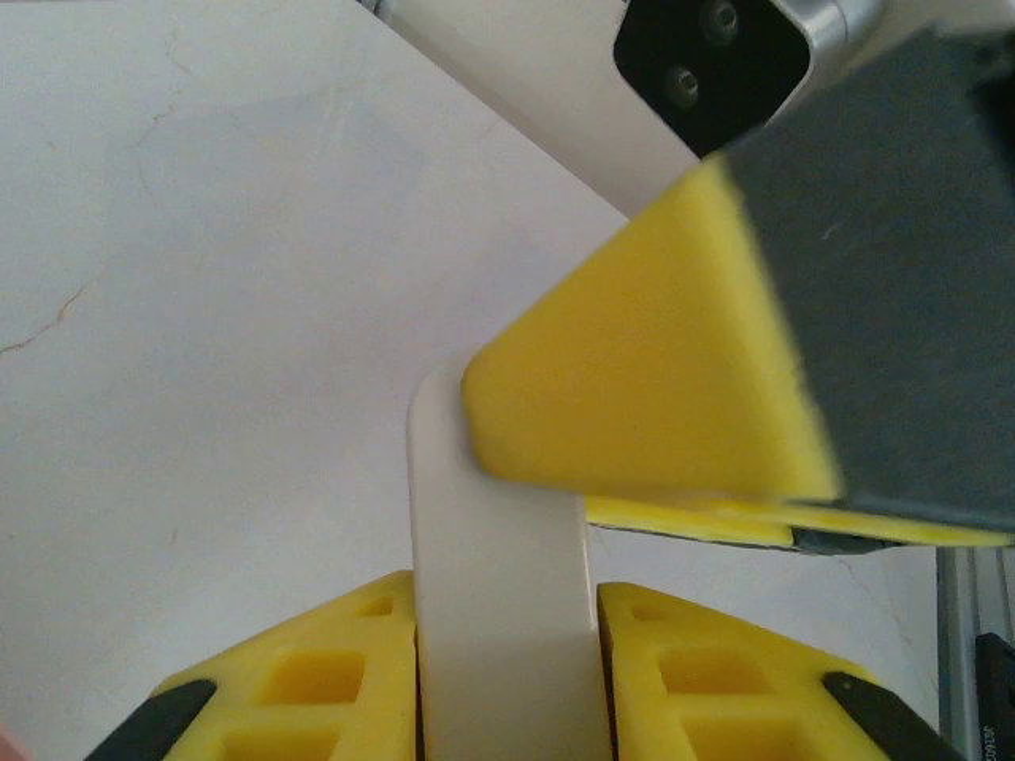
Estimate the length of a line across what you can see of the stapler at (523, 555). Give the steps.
Physical size ≈ 2.0 cm
Endpoints: (414, 563), (588, 551)
Apparent size = √((588 - 414)² + (563 - 551)²) = 174 px
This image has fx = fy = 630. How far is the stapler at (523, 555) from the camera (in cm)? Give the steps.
Depth = focal length × physical size / apparent size = 630 × 2.0 / 174 = 7.2 cm
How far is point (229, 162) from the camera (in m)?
0.380
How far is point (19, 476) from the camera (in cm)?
22.8
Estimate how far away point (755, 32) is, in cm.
11.6
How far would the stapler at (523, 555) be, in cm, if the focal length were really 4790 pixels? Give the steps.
Depth = focal length × physical size / apparent size = 4790 × 2.0 / 174 = 55.1 cm
